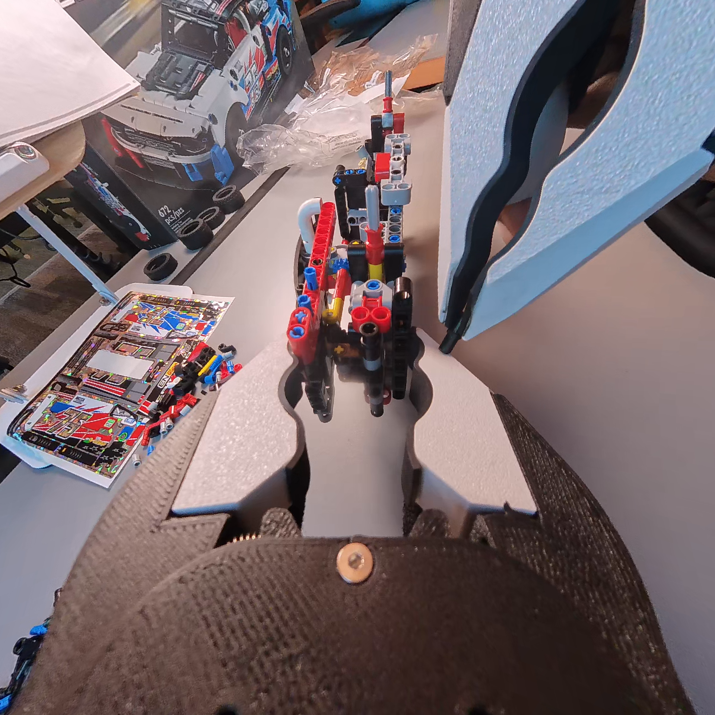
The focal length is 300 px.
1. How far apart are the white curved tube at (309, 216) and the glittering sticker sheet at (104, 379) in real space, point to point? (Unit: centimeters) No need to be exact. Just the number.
29
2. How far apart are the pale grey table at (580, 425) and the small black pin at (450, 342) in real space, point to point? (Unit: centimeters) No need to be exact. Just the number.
11
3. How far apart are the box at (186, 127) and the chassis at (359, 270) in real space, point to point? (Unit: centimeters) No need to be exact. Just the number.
46
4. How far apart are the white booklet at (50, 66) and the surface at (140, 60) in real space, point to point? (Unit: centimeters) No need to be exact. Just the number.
14
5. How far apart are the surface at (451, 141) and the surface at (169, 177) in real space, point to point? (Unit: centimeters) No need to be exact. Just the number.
49
